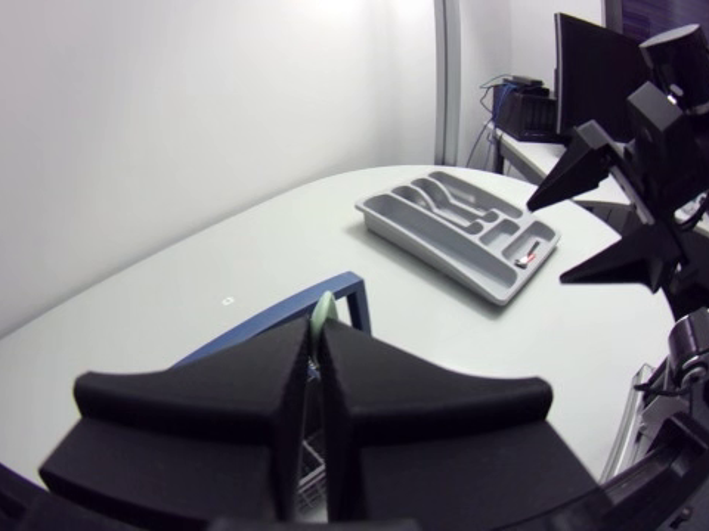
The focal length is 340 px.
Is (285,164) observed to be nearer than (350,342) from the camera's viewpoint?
No

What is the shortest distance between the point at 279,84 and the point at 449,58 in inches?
19.10

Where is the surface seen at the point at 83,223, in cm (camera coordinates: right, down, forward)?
(-55.5, -7.8, 52.0)

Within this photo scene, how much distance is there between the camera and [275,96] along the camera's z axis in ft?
2.415

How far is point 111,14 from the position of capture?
1.194ft

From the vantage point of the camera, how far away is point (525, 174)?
3.722ft

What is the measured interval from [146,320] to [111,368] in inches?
4.43

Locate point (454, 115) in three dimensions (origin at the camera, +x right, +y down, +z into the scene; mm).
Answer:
(310, -439, 901)

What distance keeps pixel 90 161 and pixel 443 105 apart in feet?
3.033

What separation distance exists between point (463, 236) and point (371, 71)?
2.152 feet

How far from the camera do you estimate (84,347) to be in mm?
436

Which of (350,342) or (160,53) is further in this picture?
(160,53)

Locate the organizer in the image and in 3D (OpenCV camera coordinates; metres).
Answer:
(461, 233), at (0.198, -0.056, 0.594)

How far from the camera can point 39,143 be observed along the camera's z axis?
0.380 meters

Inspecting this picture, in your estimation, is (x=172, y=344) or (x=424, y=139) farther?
(x=424, y=139)

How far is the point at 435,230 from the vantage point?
64.1cm

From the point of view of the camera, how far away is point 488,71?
1499mm

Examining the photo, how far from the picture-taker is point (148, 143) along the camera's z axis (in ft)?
1.842
